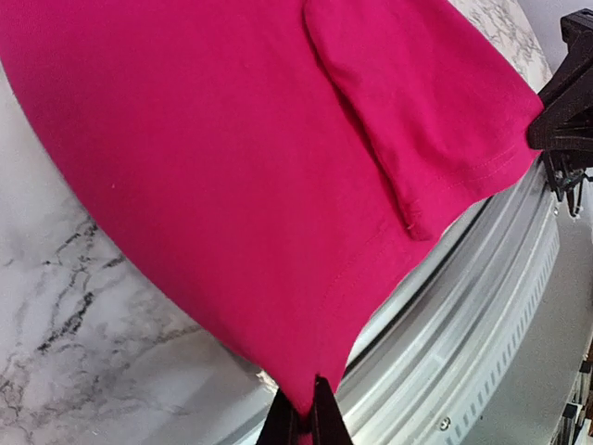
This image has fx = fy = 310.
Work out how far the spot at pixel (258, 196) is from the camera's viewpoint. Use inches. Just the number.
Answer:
4.4
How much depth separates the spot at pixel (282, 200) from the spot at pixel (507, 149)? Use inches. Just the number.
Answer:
1.0
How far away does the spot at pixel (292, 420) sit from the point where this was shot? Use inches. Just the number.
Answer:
2.7
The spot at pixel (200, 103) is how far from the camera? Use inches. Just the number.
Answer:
4.0
